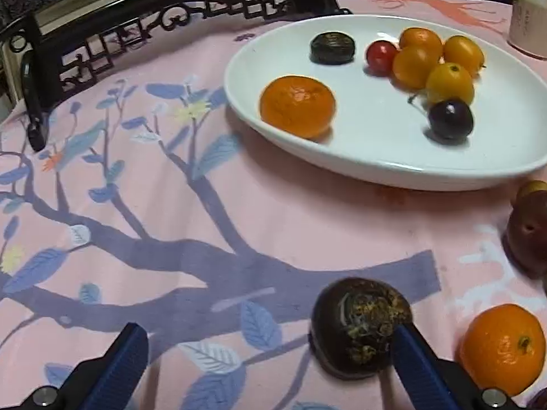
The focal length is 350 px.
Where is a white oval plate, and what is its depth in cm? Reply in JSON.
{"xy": [381, 145], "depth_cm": 20.1}
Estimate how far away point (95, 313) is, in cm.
16.0
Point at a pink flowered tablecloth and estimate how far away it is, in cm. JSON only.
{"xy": [98, 240], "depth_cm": 19.2}
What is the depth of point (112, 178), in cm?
22.9
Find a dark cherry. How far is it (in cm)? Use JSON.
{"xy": [450, 120], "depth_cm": 18.1}
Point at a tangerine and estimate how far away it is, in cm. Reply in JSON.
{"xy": [297, 105], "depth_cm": 18.6}
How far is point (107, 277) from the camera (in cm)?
17.3
